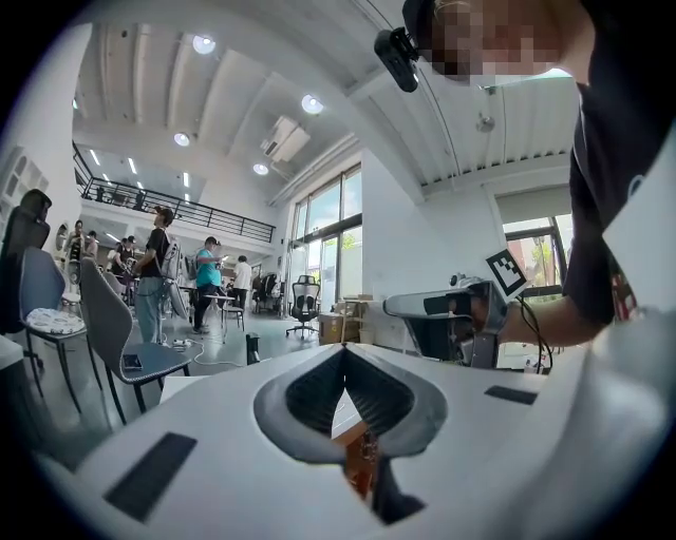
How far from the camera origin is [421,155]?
1.702 m

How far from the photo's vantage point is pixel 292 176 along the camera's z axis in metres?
5.175

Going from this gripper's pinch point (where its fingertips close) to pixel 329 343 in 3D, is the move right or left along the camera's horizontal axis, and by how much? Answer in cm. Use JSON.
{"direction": "left", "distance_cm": 20.2}

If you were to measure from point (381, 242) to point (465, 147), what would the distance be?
193.9 cm

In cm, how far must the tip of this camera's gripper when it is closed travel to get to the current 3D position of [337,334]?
248.2

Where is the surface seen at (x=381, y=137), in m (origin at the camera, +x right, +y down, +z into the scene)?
(0.403, -1.272, 1.303)

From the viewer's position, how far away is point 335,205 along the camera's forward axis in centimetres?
436.0

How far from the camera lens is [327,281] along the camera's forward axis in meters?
4.069

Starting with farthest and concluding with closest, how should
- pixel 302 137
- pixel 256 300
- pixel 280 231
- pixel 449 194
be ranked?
pixel 280 231 > pixel 256 300 > pixel 302 137 > pixel 449 194

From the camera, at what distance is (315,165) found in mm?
4303

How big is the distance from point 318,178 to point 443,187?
368.5cm

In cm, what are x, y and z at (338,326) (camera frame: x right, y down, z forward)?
(-3.9, 96.0, 242.0)

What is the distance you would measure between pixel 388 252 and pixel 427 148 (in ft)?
5.553

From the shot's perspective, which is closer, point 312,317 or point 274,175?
point 312,317

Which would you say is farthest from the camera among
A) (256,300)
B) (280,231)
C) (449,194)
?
(280,231)

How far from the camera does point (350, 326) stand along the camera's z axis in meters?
2.437

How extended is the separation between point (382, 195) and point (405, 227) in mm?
861

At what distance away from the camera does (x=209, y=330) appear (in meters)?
2.169

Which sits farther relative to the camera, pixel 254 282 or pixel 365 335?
pixel 254 282

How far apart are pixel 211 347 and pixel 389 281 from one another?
277.5 cm

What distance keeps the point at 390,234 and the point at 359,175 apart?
2.227 m

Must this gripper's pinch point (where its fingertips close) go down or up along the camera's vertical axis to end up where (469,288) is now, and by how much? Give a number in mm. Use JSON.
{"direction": "up", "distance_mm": 27}

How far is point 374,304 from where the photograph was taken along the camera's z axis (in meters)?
2.524

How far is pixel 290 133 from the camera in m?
3.515

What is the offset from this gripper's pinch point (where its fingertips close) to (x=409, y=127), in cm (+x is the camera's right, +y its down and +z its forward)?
(73.5, -156.9, 122.0)

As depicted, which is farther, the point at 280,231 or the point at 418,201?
the point at 280,231

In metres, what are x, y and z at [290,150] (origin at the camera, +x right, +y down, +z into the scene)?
(-1.511, -3.503, 4.090)
